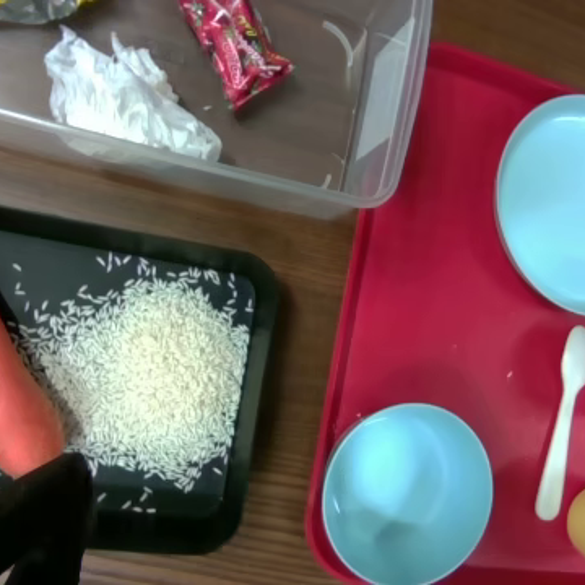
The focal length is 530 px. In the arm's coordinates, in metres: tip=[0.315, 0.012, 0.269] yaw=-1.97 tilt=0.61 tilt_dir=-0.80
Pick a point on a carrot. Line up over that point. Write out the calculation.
Carrot: pixel (18, 421)
Where the gripper would land: (245, 379)
Offset right in the picture ≈ -0.127 m
Offset up in the picture ≈ -0.021 m
Picture right, in the arm's axes = (cos(yaw), sin(yaw)) = (cos(-1.97), sin(-1.97)) = (-0.389, -0.921)
Picture up, in the arm's axes = (-sin(yaw), cos(yaw)) = (0.921, -0.389)
Move = offset right × picture right + offset up × picture up = -0.127 × (-0.389, -0.921) + (-0.021) × (0.921, -0.389) = (0.030, 0.125) m
New position = tip + move = (0.315, 0.012) + (0.030, 0.125) = (0.345, 0.137) m
Length of the move = √(0.030² + 0.125²) = 0.129 m
Lined up to begin with (within 0.02 m)? 0.129 ≥ 0.02, so no
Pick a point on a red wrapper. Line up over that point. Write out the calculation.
Red wrapper: pixel (225, 23)
Where the gripper would land: (245, 379)
Offset right in the picture ≈ -0.023 m
Offset up in the picture ≈ 0.237 m
Picture right, in the arm's axes = (cos(yaw), sin(yaw)) = (cos(-1.97), sin(-1.97)) = (-0.389, -0.921)
Picture up, in the arm's axes = (-sin(yaw), cos(yaw)) = (0.921, -0.389)
Move = offset right × picture right + offset up × picture up = -0.023 × (-0.389, -0.921) + 0.237 × (0.921, -0.389) = (0.227, -0.071) m
New position = tip + move = (0.315, 0.012) + (0.227, -0.071) = (0.542, -0.059) m
Length of the move = √(0.227² + (-0.071)²) = 0.238 m
Lined up to begin with (within 0.02 m)? 0.238 ≥ 0.02, so no
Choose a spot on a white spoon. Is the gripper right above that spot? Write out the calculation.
White spoon: pixel (582, 351)
Where the gripper would land: (245, 379)
Offset right in the picture ≈ 0.273 m
Offset up in the picture ≈ 0.021 m
Picture right, in the arm's axes = (cos(yaw), sin(yaw)) = (cos(-1.97), sin(-1.97)) = (-0.389, -0.921)
Picture up, in the arm's axes = (-sin(yaw), cos(yaw)) = (0.921, -0.389)
Move = offset right × picture right + offset up × picture up = 0.273 × (-0.389, -0.921) + 0.021 × (0.921, -0.389) = (-0.087, -0.260) m
New position = tip + move = (0.315, 0.012) + (-0.087, -0.260) = (0.228, -0.248) m
Length of the move = √((-0.087)² + (-0.260)²) = 0.274 m
Lined up (within 0.02 m)? 0.274 ≥ 0.02, so no
